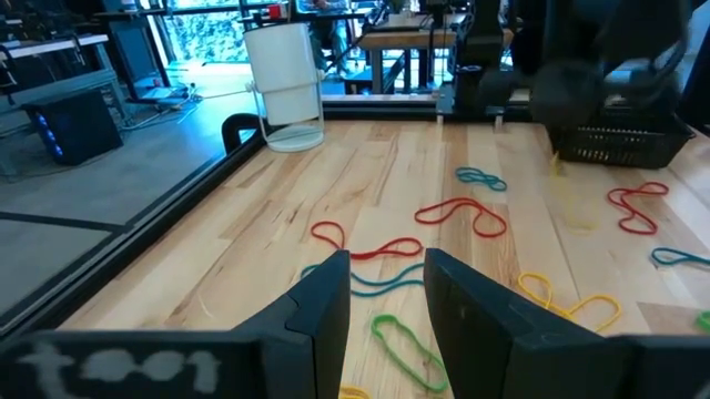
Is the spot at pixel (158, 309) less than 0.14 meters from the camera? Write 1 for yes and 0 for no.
0
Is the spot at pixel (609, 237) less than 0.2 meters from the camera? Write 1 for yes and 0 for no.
0
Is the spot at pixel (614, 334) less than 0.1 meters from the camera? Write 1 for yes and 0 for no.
0
